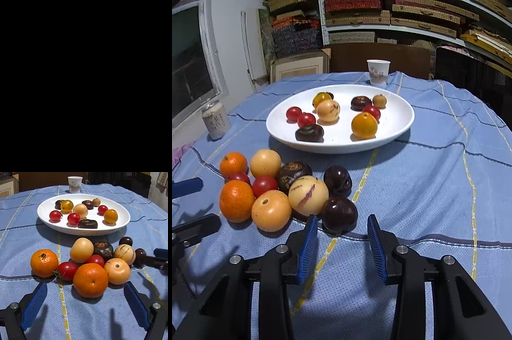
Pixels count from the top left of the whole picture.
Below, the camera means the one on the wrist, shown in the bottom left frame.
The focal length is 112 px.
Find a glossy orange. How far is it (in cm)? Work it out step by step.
Location: (90, 280)
Edge pixels: (72, 280), (108, 280)
Size in the image = 108 - 72 = 36 px
Physical size ≈ 4.6 cm
Distance from the camera = focal length × physical size / size in the image = 112 × 4.6 / 36 = 14.3 cm
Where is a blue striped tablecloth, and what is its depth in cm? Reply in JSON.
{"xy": [5, 261], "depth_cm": 18.1}
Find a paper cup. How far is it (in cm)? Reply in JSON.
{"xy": [75, 184], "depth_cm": 46.0}
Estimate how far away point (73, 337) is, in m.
0.111
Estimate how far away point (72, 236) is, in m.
0.248
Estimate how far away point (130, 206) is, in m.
0.429
